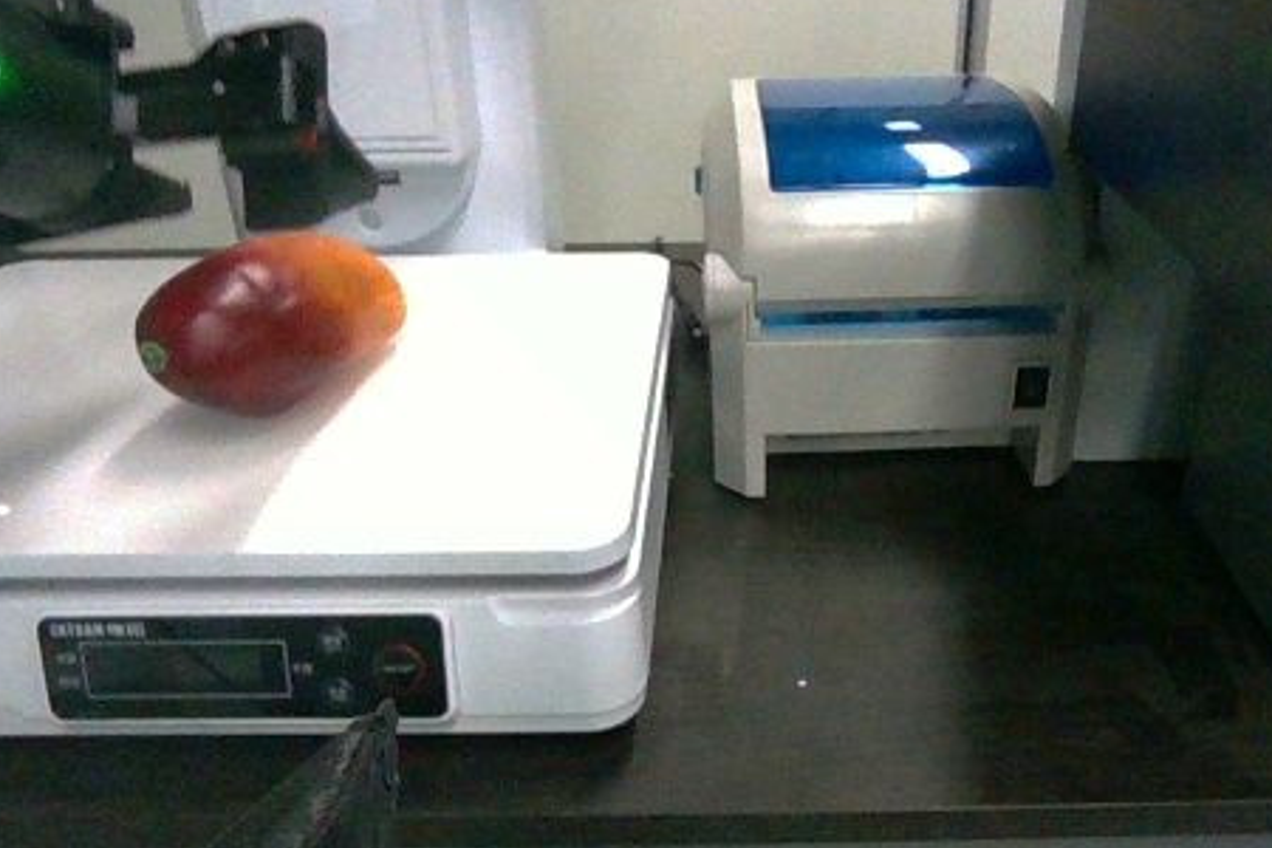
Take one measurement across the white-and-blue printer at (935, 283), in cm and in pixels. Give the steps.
Real span: about 16.6 cm
Opposite edges: (704, 289), (1080, 280)
Span in pixels = sqrt((1080 - 704)^2 + (289 - 280)^2) = 376 px
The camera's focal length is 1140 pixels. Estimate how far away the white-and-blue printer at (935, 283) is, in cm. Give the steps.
Distance = focal length * real span / span in pixels = 1140 * 16.6 / 376 = 50.3 cm
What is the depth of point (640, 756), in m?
0.40
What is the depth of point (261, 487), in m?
0.39
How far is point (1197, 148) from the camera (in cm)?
36.2
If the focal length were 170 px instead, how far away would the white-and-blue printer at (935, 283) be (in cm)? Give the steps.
Distance = focal length * real span / span in pixels = 170 * 16.6 / 376 = 7.5 cm
